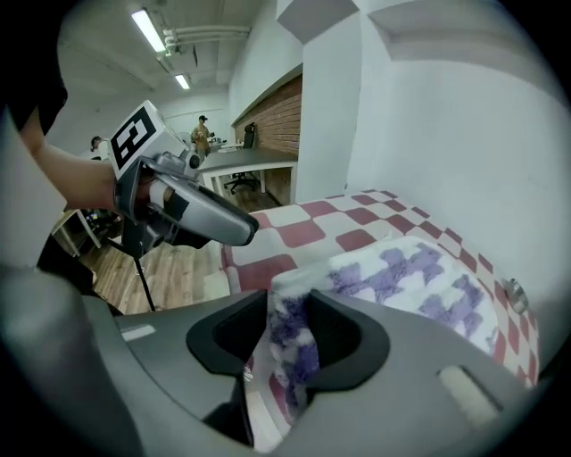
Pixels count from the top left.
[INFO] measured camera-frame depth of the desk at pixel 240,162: 0.987 m
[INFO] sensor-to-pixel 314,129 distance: 0.567 m
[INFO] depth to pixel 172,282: 0.987 m
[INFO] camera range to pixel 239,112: 2.267 m
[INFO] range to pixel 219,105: 3.091 m
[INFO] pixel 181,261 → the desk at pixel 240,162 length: 1.181 m
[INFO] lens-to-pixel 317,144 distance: 0.585 m
